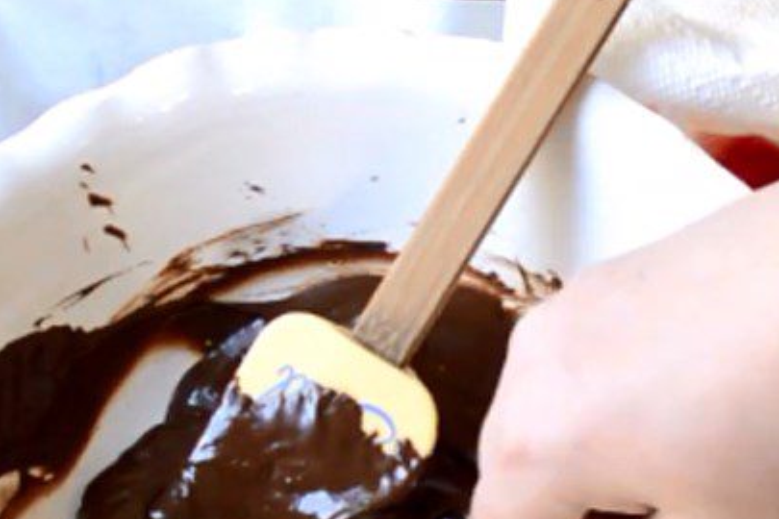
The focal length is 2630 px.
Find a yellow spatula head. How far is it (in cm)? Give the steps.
Position in the image: (345, 375)
Opposite edges: (258, 335), (437, 423)
Span in pixels = √((437 - 258)² + (423 - 335)²) = 199 px
Physical span ≈ 4.8 cm
Depth = focal length × physical span / span in pixels = 2630 × 4.8 / 199 = 63.4 cm
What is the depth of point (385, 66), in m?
0.614
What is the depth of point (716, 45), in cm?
65.5
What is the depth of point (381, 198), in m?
0.644
